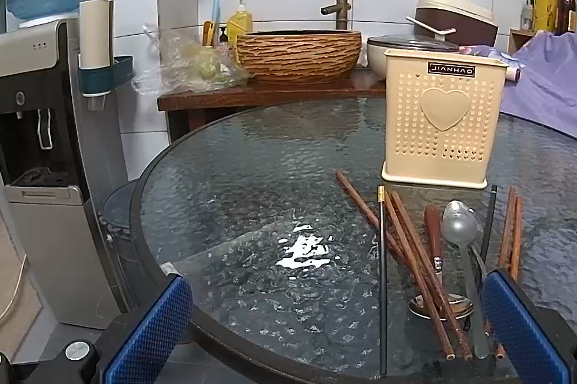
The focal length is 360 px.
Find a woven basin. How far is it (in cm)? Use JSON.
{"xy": [279, 56], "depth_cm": 93.0}
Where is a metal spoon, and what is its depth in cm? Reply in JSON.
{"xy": [458, 221], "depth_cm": 32.6}
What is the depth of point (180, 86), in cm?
91.3
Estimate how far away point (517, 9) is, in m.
1.327
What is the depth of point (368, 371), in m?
0.200
